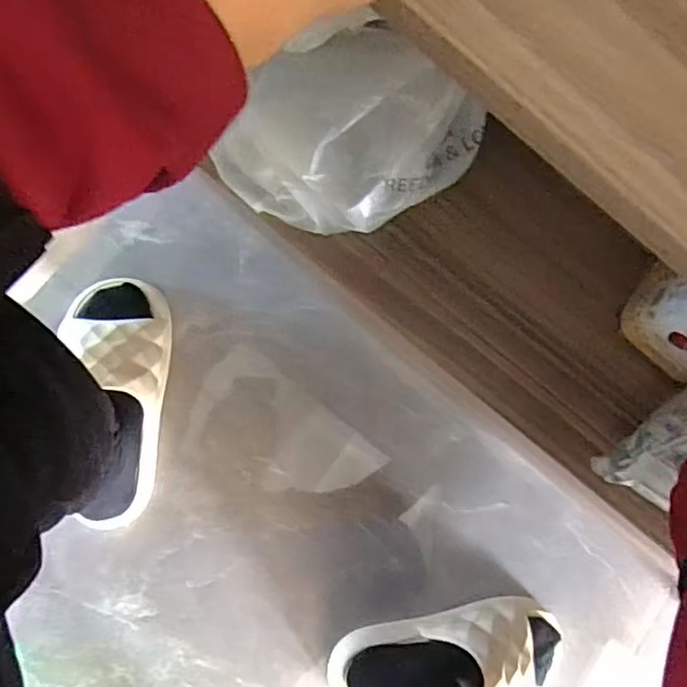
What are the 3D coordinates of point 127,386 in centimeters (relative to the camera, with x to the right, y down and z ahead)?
(-20.6, 4.1, 57.7)

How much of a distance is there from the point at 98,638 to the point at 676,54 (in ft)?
2.238

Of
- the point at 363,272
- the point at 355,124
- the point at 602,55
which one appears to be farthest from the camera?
the point at 363,272

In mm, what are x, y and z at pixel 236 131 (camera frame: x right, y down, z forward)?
(-95, -188, 537)

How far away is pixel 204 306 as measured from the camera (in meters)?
0.674

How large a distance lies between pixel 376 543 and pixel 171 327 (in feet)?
1.085

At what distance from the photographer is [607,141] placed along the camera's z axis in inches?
8.69

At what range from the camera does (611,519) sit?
2.320 feet

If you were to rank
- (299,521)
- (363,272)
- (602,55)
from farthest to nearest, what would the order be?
1. (299,521)
2. (363,272)
3. (602,55)

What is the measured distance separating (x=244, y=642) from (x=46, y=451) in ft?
1.301

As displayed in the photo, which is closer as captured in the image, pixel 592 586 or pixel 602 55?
pixel 602 55

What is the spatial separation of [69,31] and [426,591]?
2.198 feet

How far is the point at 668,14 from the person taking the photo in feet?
0.742

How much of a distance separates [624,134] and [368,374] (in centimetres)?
47.9

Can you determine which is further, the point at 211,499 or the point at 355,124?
the point at 211,499

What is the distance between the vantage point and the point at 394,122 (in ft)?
1.621

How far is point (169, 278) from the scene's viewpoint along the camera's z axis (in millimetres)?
674

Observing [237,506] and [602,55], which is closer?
[602,55]

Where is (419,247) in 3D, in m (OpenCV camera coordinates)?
(0.076, -0.096, 0.605)

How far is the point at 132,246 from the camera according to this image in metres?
0.667

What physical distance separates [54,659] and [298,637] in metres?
0.245

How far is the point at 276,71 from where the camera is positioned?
0.478 metres

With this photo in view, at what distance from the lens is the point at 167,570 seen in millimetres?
640
